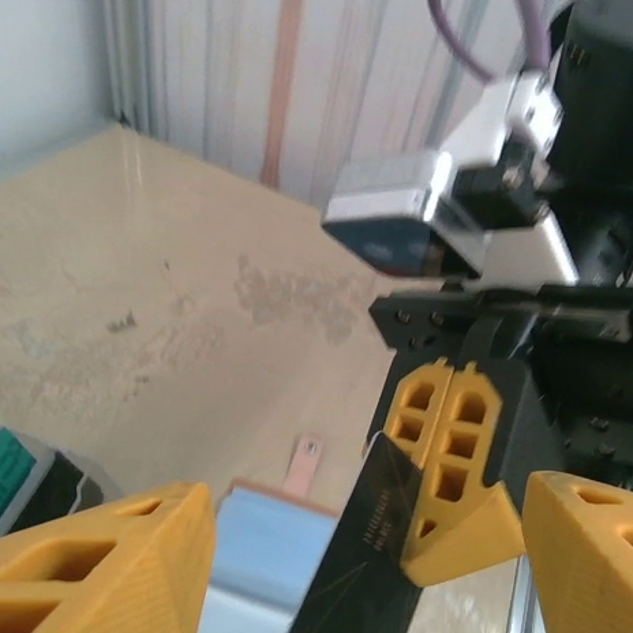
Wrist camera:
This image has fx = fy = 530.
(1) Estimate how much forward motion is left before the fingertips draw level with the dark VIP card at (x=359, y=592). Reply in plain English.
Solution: 0.024 m or so.
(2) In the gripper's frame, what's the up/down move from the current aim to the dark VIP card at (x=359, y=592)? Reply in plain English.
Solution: Just 0.060 m down.
